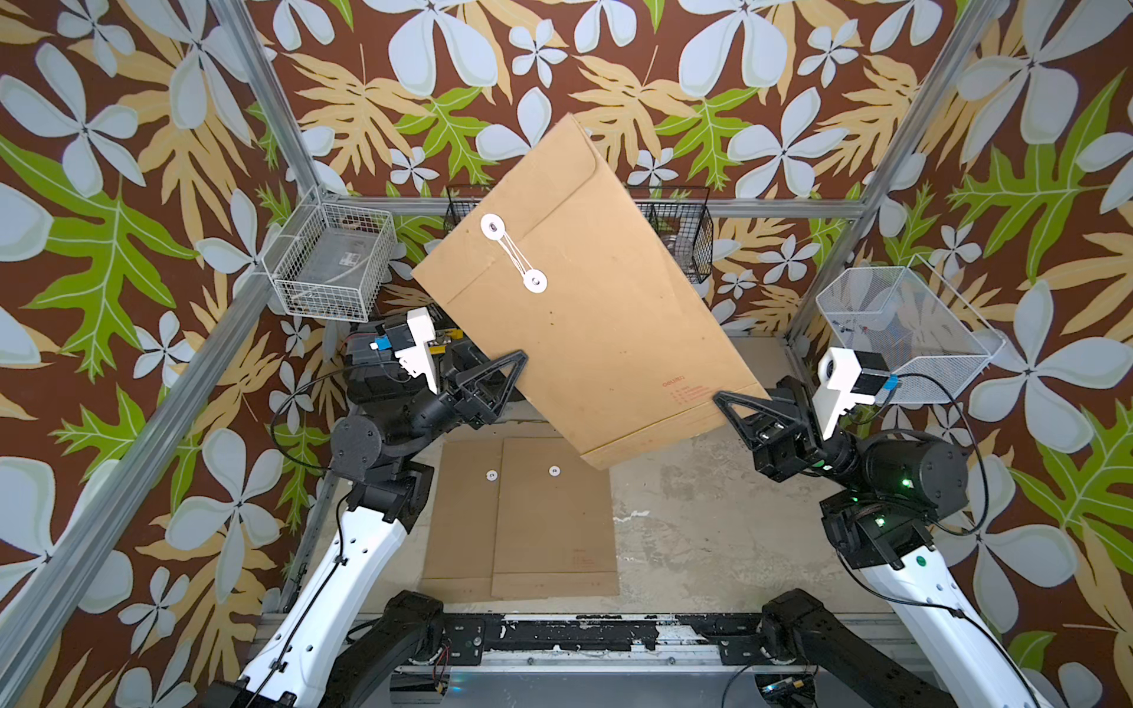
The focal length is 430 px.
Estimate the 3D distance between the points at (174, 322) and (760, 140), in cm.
104.0
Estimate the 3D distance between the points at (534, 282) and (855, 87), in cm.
78.9
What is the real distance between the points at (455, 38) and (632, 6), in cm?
29.6
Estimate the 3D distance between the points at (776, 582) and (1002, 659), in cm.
43.7
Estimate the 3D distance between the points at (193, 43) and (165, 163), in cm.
21.0
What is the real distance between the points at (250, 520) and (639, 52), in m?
1.04
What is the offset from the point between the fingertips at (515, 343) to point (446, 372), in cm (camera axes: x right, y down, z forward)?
-7.7, 3.4, -1.7
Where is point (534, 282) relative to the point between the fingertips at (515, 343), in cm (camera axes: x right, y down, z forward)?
2.9, -5.4, -8.4
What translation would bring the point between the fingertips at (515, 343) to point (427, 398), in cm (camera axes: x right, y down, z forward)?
-10.1, 6.4, -0.9
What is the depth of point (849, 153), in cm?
87.9
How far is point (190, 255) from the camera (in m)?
0.63
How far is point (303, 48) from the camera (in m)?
0.74
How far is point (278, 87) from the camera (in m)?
0.78
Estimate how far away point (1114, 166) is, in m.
0.52
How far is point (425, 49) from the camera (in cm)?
73.6
